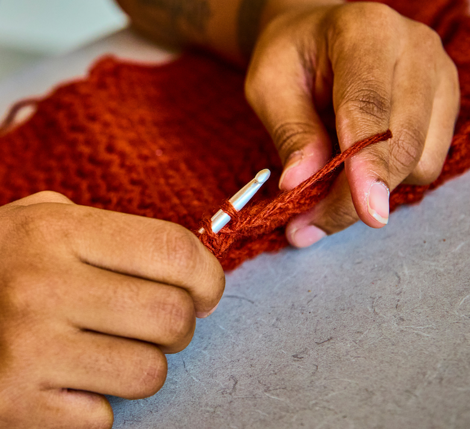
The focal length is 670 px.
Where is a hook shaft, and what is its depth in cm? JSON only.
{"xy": [238, 200], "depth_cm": 23.1}
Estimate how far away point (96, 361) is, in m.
0.21
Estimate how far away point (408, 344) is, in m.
0.22
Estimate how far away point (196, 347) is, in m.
0.24
